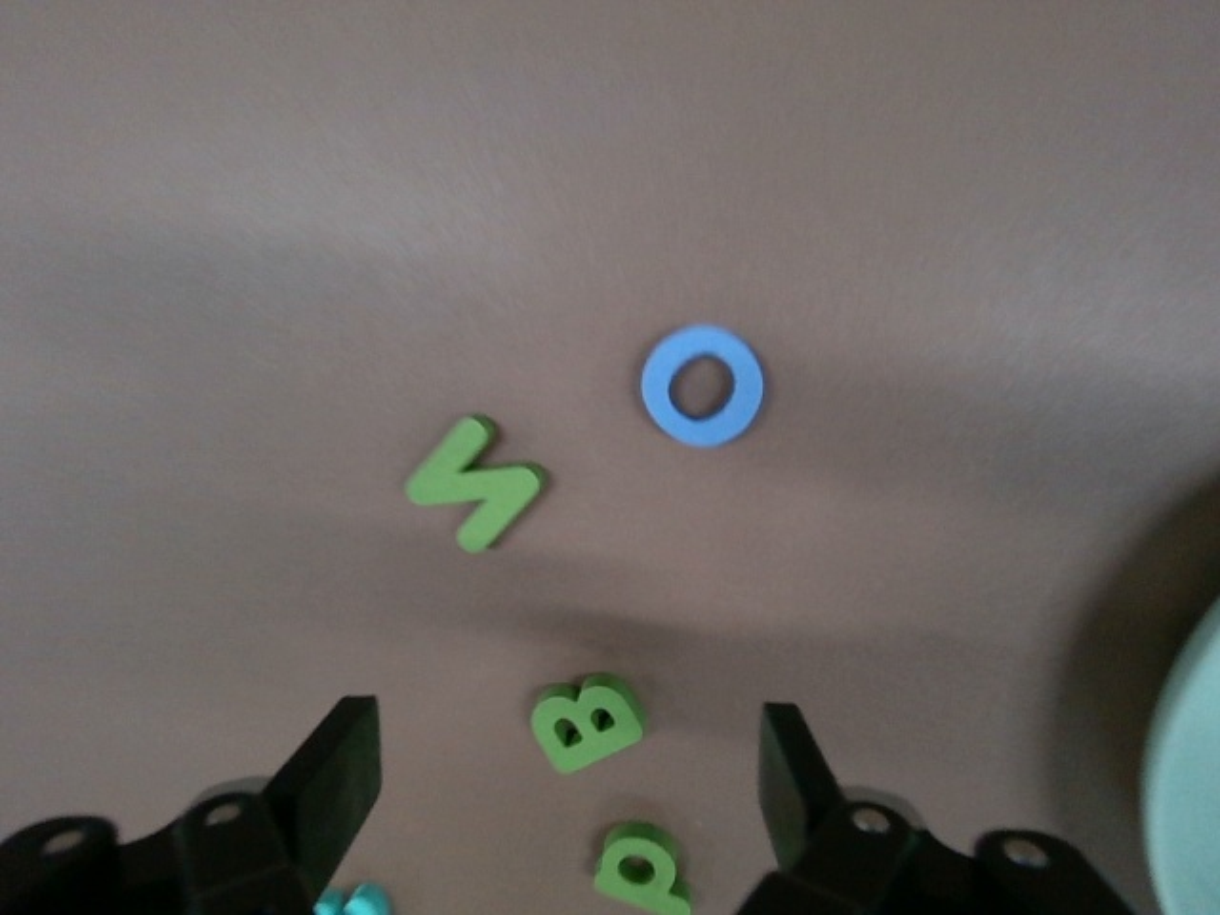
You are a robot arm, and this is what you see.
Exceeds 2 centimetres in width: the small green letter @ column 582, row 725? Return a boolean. true
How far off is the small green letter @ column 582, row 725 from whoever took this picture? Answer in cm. 22.5 centimetres
